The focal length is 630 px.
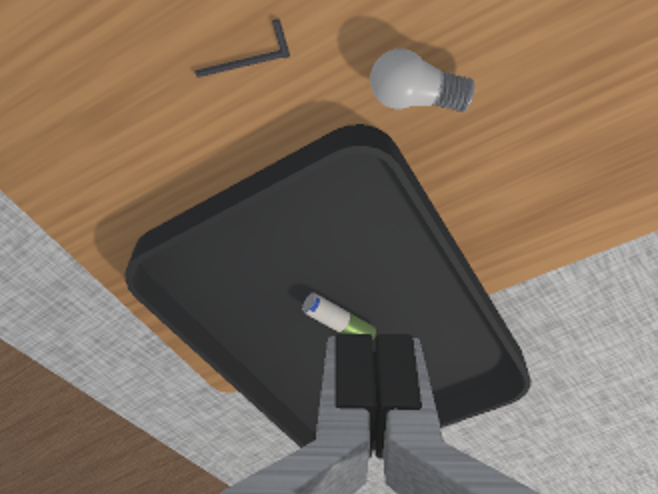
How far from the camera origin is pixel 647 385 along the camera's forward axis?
466mm

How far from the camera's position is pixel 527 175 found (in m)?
0.350

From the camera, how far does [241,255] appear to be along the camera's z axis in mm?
381

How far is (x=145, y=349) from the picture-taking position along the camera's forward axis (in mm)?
438

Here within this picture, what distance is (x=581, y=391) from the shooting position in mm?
470

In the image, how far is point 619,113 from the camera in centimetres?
32.7

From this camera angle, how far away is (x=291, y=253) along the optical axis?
38.0cm

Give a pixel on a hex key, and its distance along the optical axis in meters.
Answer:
(255, 59), 0.304 meters

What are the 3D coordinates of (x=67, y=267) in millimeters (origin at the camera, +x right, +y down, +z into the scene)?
(-162, 13, 391)

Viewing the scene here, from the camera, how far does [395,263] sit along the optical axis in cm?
38.6

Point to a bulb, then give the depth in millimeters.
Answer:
[419, 83], 290 millimeters

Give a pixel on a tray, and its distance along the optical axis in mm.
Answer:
(337, 259), 383 mm

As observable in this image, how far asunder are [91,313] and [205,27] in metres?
0.213

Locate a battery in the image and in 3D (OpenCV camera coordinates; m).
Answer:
(335, 317), at (0.004, 0.044, 0.397)

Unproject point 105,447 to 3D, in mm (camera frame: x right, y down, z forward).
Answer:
(-668, 598, 1877)
